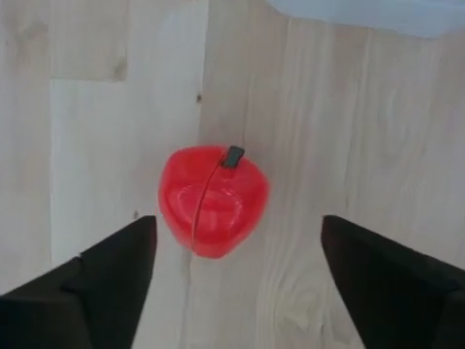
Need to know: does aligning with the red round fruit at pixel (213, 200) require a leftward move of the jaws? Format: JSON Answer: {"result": true}
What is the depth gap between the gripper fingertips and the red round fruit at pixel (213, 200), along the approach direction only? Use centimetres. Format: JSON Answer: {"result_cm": 4.4}
